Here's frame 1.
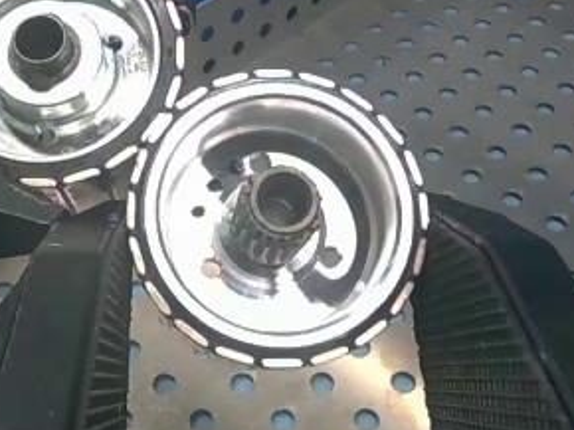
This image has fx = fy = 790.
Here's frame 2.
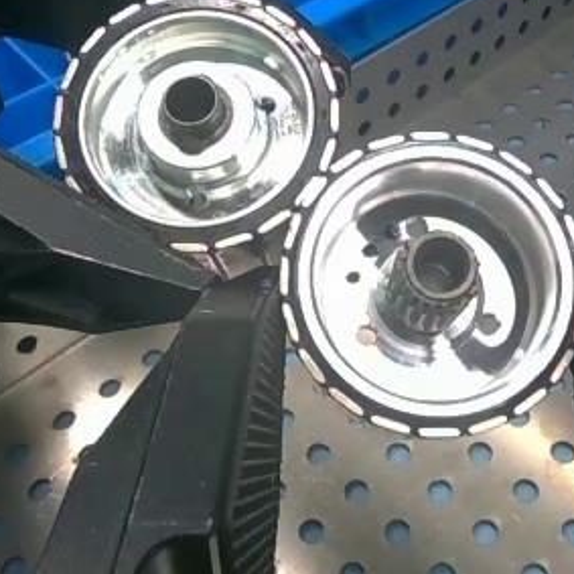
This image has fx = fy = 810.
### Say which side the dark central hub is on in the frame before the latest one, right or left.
Left.

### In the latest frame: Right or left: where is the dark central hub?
Left.

